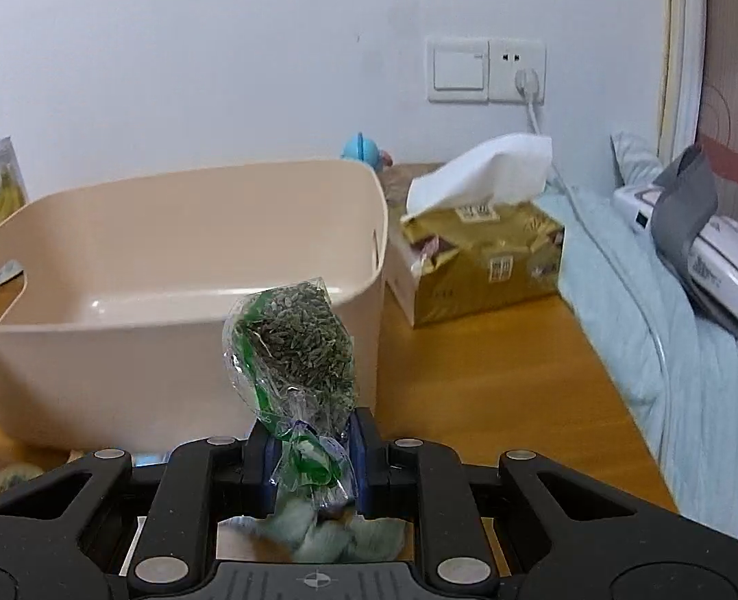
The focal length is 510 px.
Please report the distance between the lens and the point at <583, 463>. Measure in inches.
11.1 inches
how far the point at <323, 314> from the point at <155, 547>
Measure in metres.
0.090 metres
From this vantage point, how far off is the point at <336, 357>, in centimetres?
13.6 centimetres
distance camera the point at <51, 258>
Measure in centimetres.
39.1 centimetres
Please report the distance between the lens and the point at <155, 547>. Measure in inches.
2.3 inches
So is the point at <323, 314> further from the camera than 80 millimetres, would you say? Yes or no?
yes
